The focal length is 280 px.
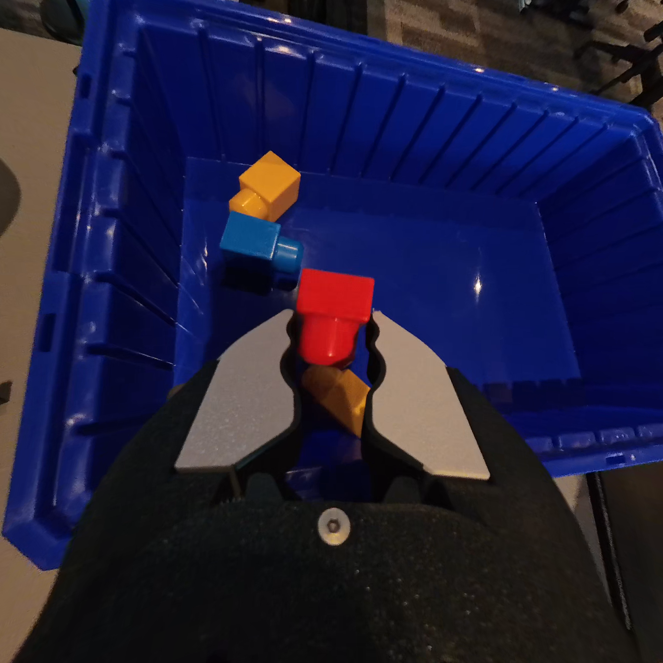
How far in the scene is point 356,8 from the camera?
3.272 feet

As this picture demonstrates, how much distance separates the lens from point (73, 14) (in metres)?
1.010

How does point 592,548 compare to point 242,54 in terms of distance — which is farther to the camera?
point 592,548

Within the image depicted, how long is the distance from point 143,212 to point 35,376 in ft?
0.333

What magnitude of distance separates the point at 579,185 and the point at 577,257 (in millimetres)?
73

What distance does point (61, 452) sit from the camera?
10.4 centimetres

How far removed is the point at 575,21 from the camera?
1.936 meters

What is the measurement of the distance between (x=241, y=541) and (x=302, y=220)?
0.812ft

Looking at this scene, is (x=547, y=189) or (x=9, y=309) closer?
(x=9, y=309)

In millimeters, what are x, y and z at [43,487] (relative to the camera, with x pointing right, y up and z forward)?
(-100, -54, 97)

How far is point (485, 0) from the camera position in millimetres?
1761

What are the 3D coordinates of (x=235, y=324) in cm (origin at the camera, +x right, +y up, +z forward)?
(-7.6, 0.5, 22.0)

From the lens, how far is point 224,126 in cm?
21.9

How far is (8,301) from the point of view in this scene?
0.619ft

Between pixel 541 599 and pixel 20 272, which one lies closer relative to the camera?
pixel 541 599

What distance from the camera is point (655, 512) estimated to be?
0.273 metres

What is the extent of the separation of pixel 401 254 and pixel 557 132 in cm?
16.5
